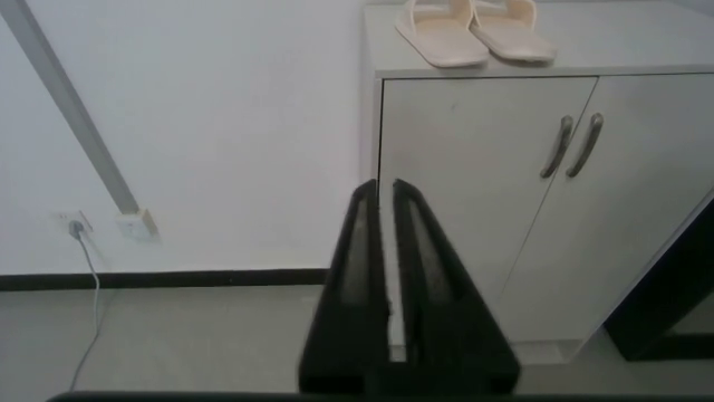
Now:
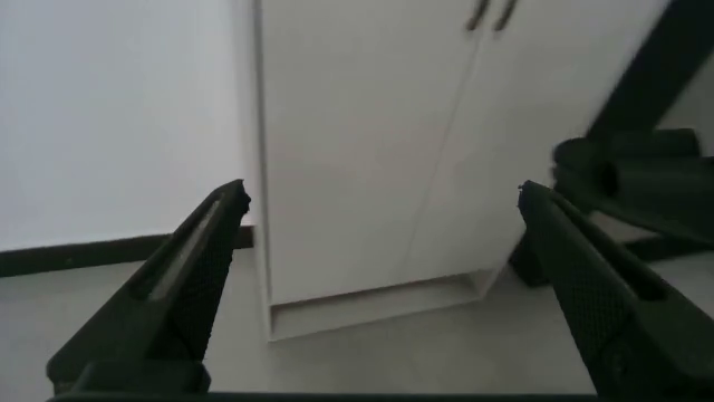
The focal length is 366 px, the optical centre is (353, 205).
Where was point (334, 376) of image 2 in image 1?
out of view
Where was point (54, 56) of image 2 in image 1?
[238, 161]
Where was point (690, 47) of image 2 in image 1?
out of view
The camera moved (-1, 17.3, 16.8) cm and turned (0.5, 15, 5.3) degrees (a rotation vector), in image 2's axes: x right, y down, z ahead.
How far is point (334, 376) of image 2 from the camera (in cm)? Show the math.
Match in image 1: out of view, so can't triangulate
Depth by eye ≈ 71.0 cm
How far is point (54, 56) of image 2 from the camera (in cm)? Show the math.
Match in image 1: (238, 161)
Lens distortion: small
Without the rotation = (238, 161) rotated by (-0.5, -15, -5.3) degrees = (116, 176)
Shift in y = 176 - 56 = 120 px
Pixels from centre = 176 - 205 = -29 px
Depth = (focal length · move down - pixels from centre · move ahead) / shift = (366 · 17.3 - (-29) · 16.8) / 120 = (6331.8 - (-487.2)) / 120 = 6819 / 120 = 56.8 cm
